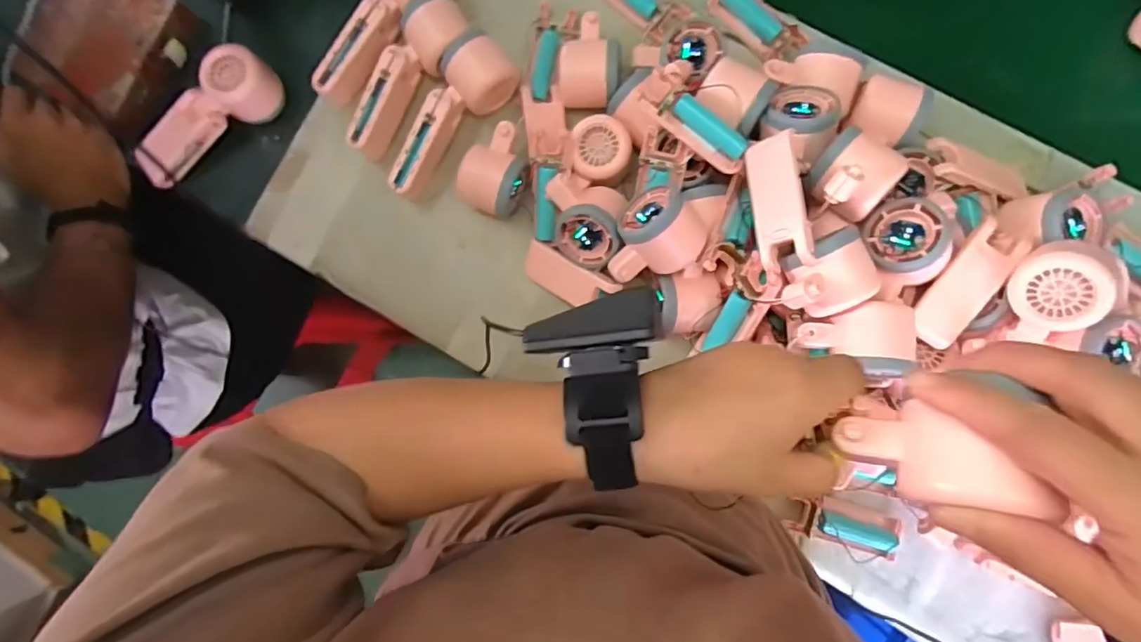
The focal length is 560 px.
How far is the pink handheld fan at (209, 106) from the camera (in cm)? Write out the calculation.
Edges: (134, 156), (270, 66)
True size ≈ 16.1 cm
Apparent size = sqrt((270 - 134)^2 + (156 - 66)^2) = 163 px
Distance = focal length * true size / apparent size = 560 * 16.1 / 163 = 55.3 cm
